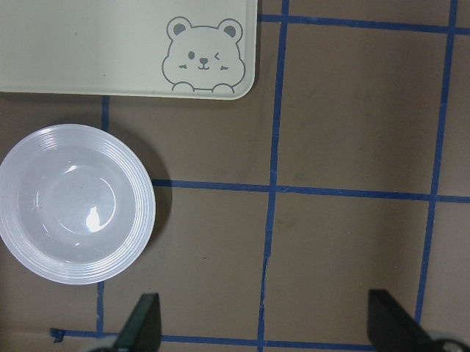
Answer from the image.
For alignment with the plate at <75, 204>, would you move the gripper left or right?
left

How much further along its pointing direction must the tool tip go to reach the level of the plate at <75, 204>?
13.0 in

